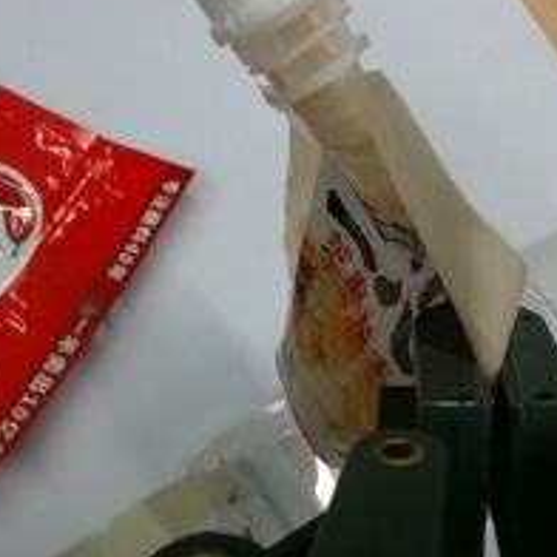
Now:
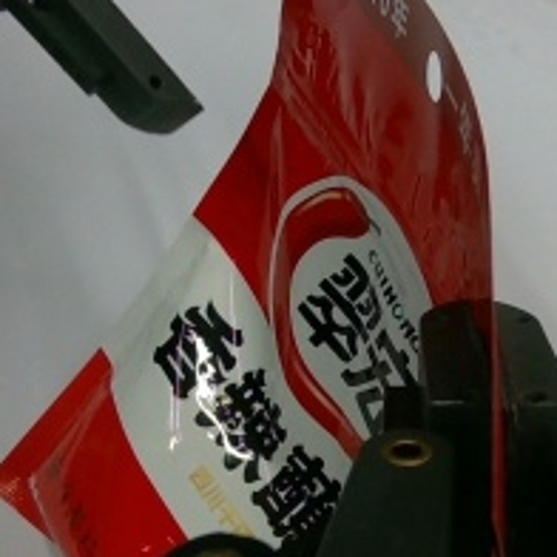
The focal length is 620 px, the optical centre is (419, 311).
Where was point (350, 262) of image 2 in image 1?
out of view
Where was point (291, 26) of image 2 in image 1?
out of view
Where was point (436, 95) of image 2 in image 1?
out of view
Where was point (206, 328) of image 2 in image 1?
out of view
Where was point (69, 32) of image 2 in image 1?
moved
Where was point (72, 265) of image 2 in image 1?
out of view
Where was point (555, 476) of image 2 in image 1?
on the gripper
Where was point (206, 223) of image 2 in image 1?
out of view
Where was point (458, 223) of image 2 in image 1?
moved
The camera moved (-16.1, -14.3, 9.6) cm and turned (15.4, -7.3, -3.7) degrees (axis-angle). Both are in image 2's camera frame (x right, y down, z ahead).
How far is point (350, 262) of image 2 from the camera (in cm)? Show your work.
Same point in image 1: out of view, so can't triangulate
Depth by eye: about 16.0 cm
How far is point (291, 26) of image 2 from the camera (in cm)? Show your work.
Same point in image 1: out of view, so can't triangulate
Depth by eye: about 15.9 cm
